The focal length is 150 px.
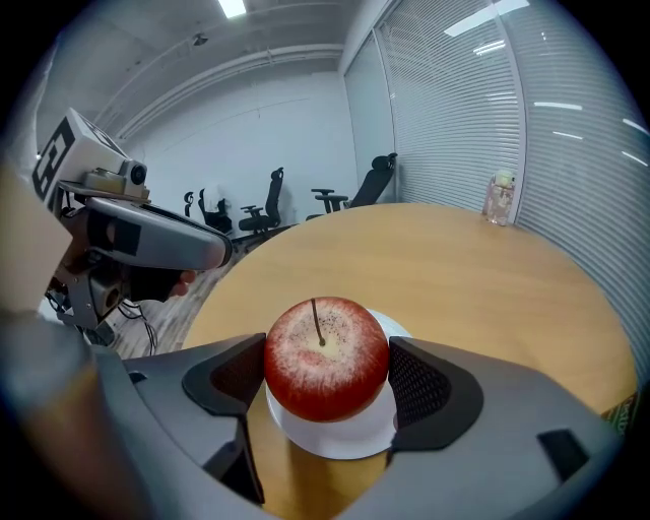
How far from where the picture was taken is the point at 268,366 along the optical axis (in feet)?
0.206

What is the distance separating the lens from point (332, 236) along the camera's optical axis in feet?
1.336

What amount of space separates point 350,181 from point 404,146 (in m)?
1.355

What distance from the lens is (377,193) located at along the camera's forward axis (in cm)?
117.8

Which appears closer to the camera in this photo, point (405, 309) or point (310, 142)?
point (405, 309)

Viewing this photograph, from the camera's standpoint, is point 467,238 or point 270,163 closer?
point 467,238

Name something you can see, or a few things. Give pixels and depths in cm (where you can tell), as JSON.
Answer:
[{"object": "small clear container", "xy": [498, 197]}, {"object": "apple", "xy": [326, 354], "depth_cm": 6.1}, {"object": "white plate", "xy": [351, 440]}]

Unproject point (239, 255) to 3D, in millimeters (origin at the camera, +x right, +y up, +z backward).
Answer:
(-1331, 80, -2153)

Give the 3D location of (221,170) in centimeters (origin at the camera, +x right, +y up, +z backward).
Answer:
(-171.2, 148.1, -201.1)

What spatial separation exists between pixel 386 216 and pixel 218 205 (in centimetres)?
269.4

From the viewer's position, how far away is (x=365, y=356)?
61 millimetres

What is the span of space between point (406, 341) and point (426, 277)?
0.625 feet

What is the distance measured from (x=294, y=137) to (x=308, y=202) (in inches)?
41.60

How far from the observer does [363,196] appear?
1.388 meters

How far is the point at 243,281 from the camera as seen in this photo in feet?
0.933

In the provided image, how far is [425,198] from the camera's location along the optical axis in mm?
1022

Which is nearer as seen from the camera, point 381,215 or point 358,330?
point 358,330

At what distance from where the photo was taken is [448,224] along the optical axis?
0.379m
